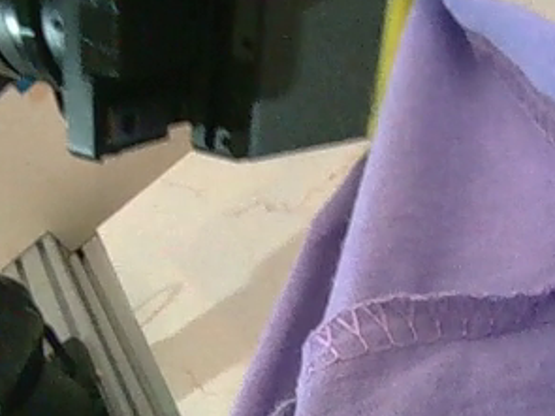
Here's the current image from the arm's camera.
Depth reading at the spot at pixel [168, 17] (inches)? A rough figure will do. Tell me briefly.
The depth of the spot at pixel [168, 17] is 7 inches.
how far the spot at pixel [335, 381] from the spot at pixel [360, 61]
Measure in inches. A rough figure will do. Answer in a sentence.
The vector from the spot at pixel [335, 381] to the spot at pixel [360, 61] has a length of 4 inches.
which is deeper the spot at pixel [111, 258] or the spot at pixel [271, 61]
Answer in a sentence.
Between the spot at pixel [271, 61] and the spot at pixel [111, 258], the one that lies farther from the camera is the spot at pixel [111, 258].
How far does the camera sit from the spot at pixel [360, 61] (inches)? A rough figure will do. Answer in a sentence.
Looking through the camera, the spot at pixel [360, 61] is about 7 inches away.
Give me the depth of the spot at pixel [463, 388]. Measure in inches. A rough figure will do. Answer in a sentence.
The photo places the spot at pixel [463, 388] at a depth of 3 inches.
